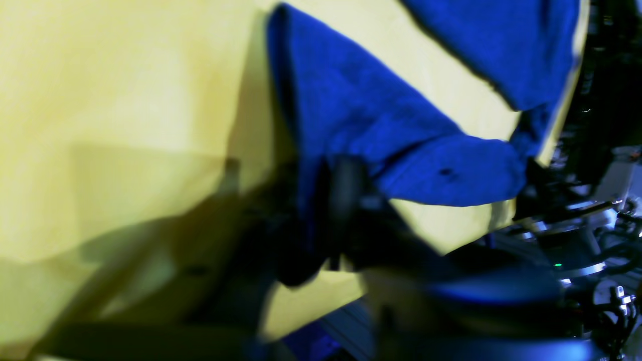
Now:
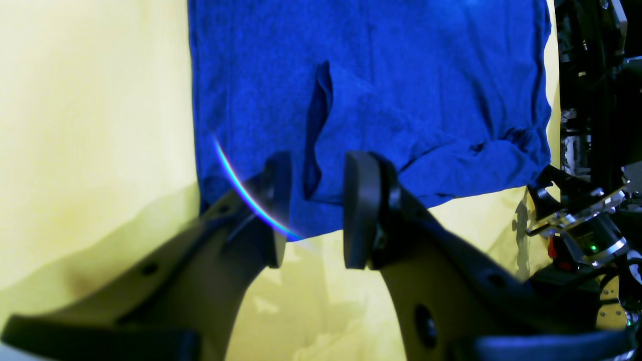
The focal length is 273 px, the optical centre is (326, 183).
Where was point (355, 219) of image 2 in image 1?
on the gripper
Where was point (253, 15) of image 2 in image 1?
out of view
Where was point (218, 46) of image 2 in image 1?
out of view
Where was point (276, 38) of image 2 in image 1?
out of view
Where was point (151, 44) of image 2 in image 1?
out of view
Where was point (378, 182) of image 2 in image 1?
on the gripper
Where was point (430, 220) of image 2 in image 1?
on the gripper
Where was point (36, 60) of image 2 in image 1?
out of view
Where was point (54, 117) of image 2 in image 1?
out of view
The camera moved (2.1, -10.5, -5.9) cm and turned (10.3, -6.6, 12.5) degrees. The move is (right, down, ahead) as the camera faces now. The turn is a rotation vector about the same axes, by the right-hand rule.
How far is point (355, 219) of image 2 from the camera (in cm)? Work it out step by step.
Match in image 1: it moves with the camera, so can't triangulate
Depth by eye ≈ 9.1 cm
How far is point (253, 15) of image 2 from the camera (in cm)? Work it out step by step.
Match in image 1: out of view, so can't triangulate
Depth by eye ≈ 14.7 cm
